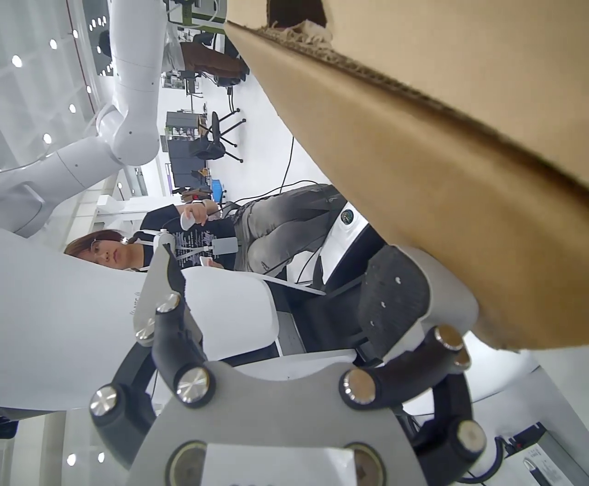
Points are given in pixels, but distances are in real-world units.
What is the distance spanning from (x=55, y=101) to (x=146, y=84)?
6142 mm

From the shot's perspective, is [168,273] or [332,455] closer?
[332,455]

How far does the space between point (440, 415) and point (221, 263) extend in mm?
1021

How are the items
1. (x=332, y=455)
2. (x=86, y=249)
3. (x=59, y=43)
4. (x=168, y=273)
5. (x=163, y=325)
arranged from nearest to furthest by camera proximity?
(x=332, y=455), (x=163, y=325), (x=168, y=273), (x=86, y=249), (x=59, y=43)

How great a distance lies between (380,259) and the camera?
0.10m

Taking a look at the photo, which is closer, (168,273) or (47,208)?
(168,273)

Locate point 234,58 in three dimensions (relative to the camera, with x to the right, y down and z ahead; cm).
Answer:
(-59.0, -214.9, 255.1)

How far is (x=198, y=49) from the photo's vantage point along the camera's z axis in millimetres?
2341

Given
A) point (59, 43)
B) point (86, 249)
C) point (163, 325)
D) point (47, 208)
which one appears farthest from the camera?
point (59, 43)

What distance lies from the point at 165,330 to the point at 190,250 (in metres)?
0.97

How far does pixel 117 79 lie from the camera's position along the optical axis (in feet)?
1.20

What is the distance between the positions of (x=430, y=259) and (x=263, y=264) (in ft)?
2.83

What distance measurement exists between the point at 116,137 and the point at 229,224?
65.7 centimetres

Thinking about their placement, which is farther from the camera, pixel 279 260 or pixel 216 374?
pixel 279 260

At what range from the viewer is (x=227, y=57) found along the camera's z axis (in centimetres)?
250.4

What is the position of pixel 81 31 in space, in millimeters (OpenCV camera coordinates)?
(-4214, -4300, 4023)

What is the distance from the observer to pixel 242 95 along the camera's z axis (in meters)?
2.95

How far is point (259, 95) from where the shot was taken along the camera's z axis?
2.40 meters

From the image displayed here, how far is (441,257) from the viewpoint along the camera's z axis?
0.08 m

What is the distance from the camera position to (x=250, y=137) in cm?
282.4

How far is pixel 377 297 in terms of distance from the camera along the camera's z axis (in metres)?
0.10

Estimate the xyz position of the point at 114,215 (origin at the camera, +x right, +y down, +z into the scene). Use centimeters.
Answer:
(-367.0, -46.5, 468.9)

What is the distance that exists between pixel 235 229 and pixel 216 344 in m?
0.75
